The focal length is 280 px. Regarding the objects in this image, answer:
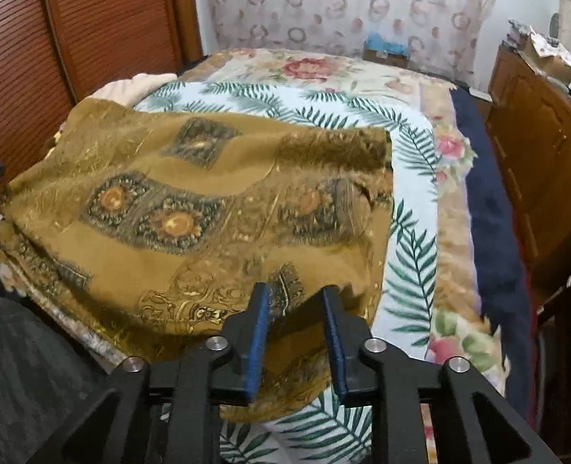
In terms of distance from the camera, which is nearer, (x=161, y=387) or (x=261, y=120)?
(x=161, y=387)

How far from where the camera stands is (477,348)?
386 millimetres

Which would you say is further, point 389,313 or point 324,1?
point 324,1

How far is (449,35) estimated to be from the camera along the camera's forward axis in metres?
1.360

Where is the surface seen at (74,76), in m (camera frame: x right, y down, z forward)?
(-0.832, -0.590, 0.722)

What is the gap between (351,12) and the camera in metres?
1.523

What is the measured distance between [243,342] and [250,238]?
0.149 metres

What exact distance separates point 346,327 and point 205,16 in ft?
8.688

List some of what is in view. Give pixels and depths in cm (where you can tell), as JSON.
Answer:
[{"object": "wooden dresser", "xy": [564, 155]}, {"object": "floral quilt", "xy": [302, 69], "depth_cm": 118.0}]

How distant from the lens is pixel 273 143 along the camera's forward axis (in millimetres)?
310

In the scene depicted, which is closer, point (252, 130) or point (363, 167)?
point (363, 167)

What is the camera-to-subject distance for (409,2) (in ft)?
4.293

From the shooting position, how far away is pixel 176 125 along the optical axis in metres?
0.349

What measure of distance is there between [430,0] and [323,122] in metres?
1.927

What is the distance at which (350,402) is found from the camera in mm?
66

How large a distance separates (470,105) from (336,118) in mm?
1098

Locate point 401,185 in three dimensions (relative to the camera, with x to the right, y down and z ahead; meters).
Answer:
(0.130, -0.052, 0.290)

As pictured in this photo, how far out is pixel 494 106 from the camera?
4.828 ft
